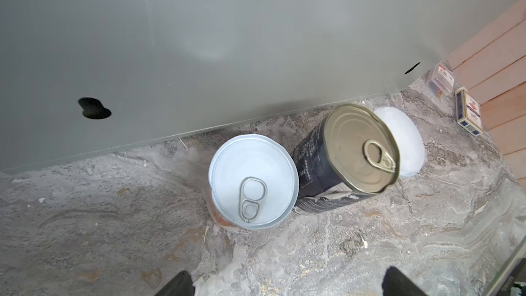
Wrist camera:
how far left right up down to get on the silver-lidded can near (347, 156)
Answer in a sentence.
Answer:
The lateral and vertical move bringing the gripper in line with the silver-lidded can near (347, 156) is 47 millimetres to the right and 22 millimetres up.
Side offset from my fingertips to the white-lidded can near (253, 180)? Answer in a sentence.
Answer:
The left/right gap between the gripper fingers and the white-lidded can near (253, 180) measures 26 millimetres to the left.
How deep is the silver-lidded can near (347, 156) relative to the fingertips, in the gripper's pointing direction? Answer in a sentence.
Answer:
To be level with the silver-lidded can near (347, 156), the gripper must still advance 79 millimetres.
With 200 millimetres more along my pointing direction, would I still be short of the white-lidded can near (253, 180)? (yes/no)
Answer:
No.
